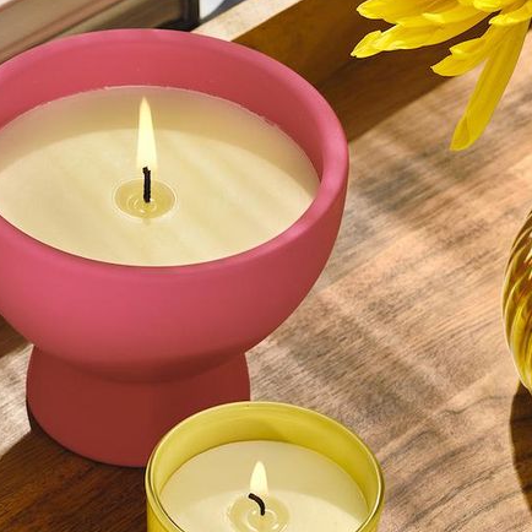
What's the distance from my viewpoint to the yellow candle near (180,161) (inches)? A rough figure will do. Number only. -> 35
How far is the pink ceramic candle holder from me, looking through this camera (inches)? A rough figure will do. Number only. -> 33
